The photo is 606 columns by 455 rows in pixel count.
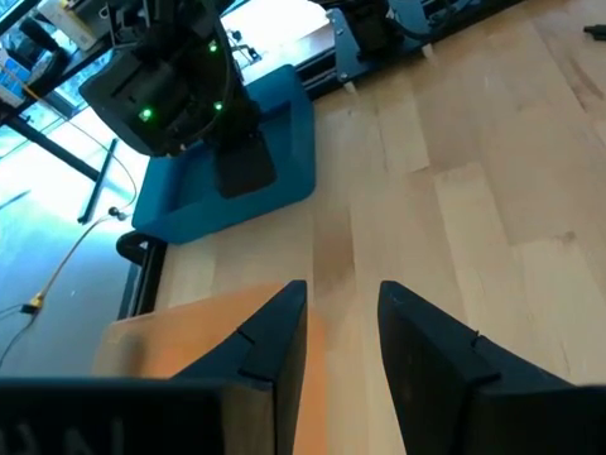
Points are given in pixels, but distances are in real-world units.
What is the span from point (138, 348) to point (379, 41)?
474 millimetres

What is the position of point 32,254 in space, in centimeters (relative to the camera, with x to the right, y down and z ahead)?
(-191.4, 19.2, 288.7)

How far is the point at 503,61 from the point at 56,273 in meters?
2.80

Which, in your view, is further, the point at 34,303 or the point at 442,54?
the point at 34,303

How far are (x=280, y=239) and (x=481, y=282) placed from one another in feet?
0.75

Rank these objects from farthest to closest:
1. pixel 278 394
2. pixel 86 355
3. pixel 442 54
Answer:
pixel 86 355, pixel 442 54, pixel 278 394

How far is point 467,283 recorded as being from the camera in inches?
13.39

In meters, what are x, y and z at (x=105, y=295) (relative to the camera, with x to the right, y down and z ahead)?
(-1.044, 0.357, 2.159)

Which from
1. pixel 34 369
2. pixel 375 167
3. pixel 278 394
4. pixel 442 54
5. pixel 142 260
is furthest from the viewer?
pixel 34 369

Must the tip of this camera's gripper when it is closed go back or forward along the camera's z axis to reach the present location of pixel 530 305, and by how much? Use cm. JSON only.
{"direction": "forward", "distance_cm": 19.8}

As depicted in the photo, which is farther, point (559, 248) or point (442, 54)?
point (442, 54)

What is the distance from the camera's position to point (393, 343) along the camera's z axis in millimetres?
91

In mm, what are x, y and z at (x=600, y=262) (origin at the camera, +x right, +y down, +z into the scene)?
(220, 26, 296)

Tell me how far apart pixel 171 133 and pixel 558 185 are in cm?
32.9

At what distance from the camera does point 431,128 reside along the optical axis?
44.6 cm

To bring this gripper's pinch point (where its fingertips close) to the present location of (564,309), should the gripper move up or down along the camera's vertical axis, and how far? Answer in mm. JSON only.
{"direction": "down", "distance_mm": 39}

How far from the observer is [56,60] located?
1.94 meters

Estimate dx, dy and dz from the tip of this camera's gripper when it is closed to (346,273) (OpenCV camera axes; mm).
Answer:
(32, 26, 300)

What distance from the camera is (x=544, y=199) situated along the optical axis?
341mm

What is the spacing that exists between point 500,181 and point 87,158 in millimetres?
3367

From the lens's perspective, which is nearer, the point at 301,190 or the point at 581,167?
the point at 581,167

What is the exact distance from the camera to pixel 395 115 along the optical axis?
0.48 m

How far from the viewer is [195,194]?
2.016ft

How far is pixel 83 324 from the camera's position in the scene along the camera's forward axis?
6.972 ft

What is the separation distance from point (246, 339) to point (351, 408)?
0.30 m

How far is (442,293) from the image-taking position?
348mm

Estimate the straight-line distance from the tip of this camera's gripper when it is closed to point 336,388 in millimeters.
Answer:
274
